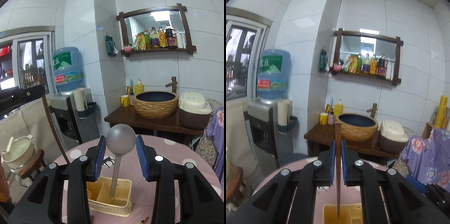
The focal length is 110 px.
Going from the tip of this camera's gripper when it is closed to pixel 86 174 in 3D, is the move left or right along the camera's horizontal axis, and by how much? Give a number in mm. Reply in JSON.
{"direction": "left", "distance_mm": 31}

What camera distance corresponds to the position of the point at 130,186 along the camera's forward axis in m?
0.183

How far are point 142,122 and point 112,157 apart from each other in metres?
0.369

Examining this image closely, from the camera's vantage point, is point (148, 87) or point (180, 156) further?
point (148, 87)

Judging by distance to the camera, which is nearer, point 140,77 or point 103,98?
point 103,98

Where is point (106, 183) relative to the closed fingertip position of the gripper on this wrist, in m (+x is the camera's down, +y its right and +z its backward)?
(0.145, -0.030, -0.096)

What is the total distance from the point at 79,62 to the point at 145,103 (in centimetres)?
68.9

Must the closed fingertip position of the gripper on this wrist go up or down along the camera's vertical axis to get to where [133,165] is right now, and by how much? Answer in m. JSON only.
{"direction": "down", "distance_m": 0.195}

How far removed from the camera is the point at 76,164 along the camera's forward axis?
0.234ft

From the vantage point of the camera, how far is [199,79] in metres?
0.712

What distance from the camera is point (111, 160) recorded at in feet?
1.503

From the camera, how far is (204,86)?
2.304 ft

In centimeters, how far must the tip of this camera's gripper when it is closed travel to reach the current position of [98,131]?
104.8

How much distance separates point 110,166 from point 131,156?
0.107m

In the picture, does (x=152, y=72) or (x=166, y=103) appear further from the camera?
(x=152, y=72)

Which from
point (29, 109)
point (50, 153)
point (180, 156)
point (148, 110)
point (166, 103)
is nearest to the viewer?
point (180, 156)

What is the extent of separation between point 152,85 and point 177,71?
12.34 inches

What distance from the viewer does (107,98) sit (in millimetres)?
940

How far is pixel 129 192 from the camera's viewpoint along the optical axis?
0.557ft

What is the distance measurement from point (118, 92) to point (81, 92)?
43.5 centimetres

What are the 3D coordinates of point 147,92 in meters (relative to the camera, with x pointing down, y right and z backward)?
(-0.186, 0.332, -0.955)

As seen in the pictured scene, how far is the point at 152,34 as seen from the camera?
2.408 ft

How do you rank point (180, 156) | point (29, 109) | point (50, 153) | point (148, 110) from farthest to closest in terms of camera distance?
point (50, 153), point (29, 109), point (148, 110), point (180, 156)

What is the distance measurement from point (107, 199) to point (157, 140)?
1.354ft

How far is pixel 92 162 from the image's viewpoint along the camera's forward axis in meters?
0.077

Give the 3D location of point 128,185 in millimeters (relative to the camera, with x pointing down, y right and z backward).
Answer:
(171, 34, -200)

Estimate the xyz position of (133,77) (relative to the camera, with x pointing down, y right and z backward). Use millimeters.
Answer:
(-376, 231, -1106)
